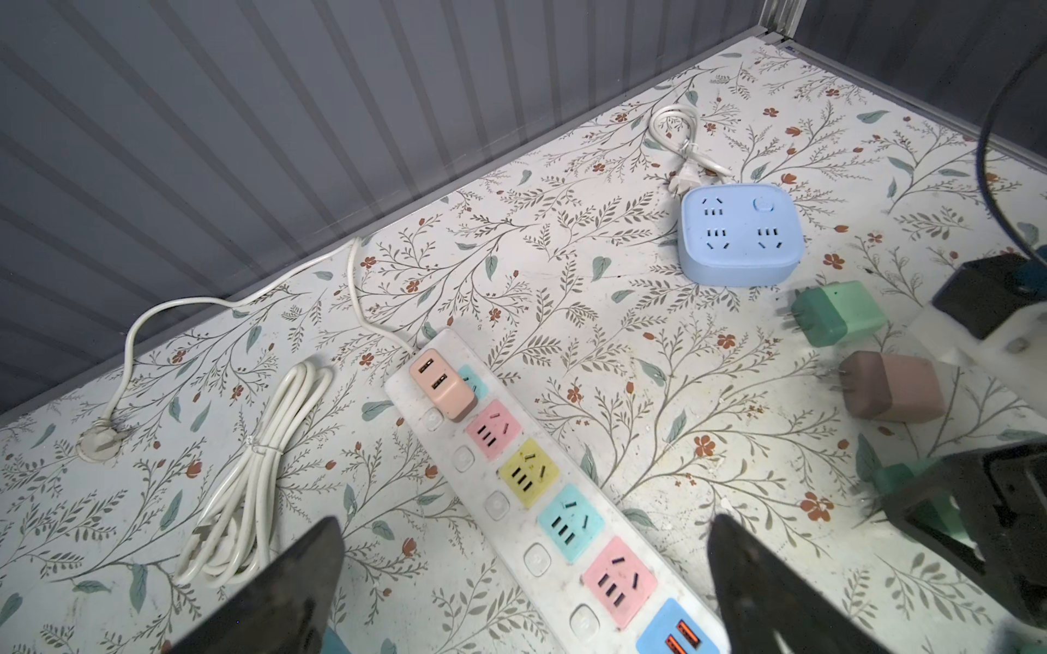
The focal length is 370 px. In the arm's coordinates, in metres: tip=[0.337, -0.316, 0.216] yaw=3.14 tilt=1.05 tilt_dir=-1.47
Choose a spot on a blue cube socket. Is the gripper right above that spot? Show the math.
Blue cube socket: at (572, 523)
Going straight down, the gripper lands at: (570, 563)
Error right in the image ≈ 0.003 m
Error up in the image ≈ 0.021 m
Image right, in the arm's axes = (cos(yaw), sin(yaw)) = (cos(3.14), sin(3.14)) = (-1.000, 0.002)
Image up, in the arm's axes = (-sin(yaw), cos(yaw)) = (-0.002, -1.000)
Move = error right × image right + error up × image up = 0.003 × (-1.000, 0.002) + 0.021 × (-0.002, -1.000) = (-0.003, -0.021) m
Target = tip + move = (0.337, -0.316) + (-0.003, -0.021) = (0.334, -0.337) m
Length of the move = √((-0.003)² + (-0.021)²) = 0.021 m
Lined up (within 0.02 m)? 0.021 ≥ 0.02, so no
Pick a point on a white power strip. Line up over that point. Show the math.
White power strip: at (612, 600)
Going straight down, the gripper lands at: (570, 563)
Error right in the image ≈ 0.024 m
Error up in the image ≈ -0.019 m
Image right, in the arm's axes = (cos(yaw), sin(yaw)) = (cos(3.14), sin(3.14)) = (-1.000, 0.002)
Image up, in the arm's axes = (-sin(yaw), cos(yaw)) = (-0.002, -1.000)
Move = error right × image right + error up × image up = 0.024 × (-1.000, 0.002) + (-0.019) × (-0.002, -1.000) = (-0.024, 0.019) m
Target = tip + move = (0.337, -0.316) + (-0.024, 0.019) = (0.313, -0.297) m
Length of the move = √((-0.024)² + 0.019²) = 0.031 m
Lined up before moving (within 0.02 m)? 0.031 ≥ 0.02, so no
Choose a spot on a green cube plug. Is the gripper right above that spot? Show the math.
Green cube plug: at (837, 312)
Going straight down, the gripper lands at: (570, 563)
Error right in the image ≈ 0.221 m
Error up in the image ≈ 0.153 m
Image right, in the arm's axes = (cos(yaw), sin(yaw)) = (cos(3.14), sin(3.14)) = (-1.000, 0.002)
Image up, in the arm's axes = (-sin(yaw), cos(yaw)) = (-0.002, -1.000)
Move = error right × image right + error up × image up = 0.221 × (-1.000, 0.002) + 0.153 × (-0.002, -1.000) = (-0.221, -0.153) m
Target = tip + move = (0.337, -0.316) + (-0.221, -0.153) = (0.116, -0.469) m
Length of the move = √((-0.221)² + (-0.153)²) = 0.269 m
Lined up (within 0.02 m)? 0.269 ≥ 0.02, so no
